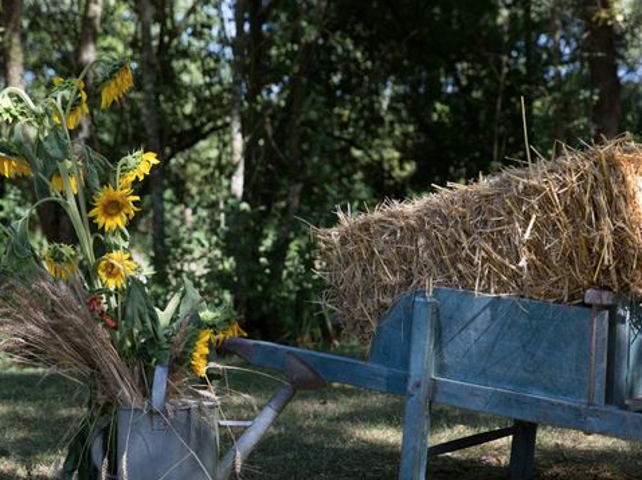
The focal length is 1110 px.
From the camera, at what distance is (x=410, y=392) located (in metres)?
3.88

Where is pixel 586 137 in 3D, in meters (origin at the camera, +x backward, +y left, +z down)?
(-9.31, -2.24, -0.87)

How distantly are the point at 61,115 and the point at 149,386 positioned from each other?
104 centimetres

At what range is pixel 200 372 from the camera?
397cm

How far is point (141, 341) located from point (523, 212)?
1.42 meters

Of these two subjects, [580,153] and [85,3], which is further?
[85,3]

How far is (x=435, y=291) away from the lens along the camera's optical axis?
154 inches

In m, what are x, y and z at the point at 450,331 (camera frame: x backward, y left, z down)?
(-3.88, -0.45, 0.32)

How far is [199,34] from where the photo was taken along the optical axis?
11.2 m

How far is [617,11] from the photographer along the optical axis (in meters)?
8.33

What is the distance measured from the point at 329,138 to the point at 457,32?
2.05m

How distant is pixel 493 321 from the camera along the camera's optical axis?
3777 millimetres

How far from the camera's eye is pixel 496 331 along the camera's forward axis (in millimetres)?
3773

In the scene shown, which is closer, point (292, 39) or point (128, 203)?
point (128, 203)

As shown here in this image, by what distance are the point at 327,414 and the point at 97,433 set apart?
7.14 feet

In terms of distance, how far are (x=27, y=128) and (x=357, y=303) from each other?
560 centimetres

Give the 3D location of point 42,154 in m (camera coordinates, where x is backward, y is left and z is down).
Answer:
(-4.14, 1.03, -0.32)

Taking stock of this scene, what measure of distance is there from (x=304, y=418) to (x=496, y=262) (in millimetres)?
2411

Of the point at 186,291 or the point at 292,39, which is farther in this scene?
the point at 292,39

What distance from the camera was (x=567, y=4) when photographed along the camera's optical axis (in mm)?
11552

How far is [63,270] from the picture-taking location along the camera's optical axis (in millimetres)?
4167
